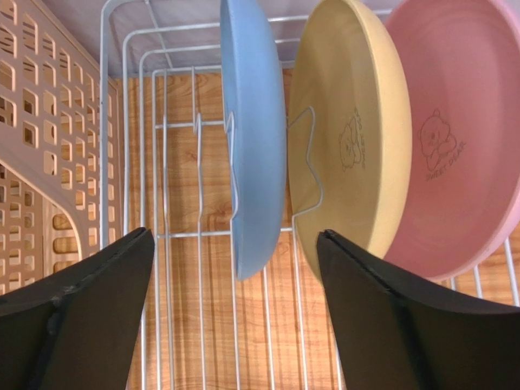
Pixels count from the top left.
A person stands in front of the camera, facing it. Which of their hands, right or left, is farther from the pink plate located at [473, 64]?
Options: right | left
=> right
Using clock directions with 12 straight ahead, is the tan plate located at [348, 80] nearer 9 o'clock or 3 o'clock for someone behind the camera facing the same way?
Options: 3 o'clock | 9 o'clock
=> 3 o'clock
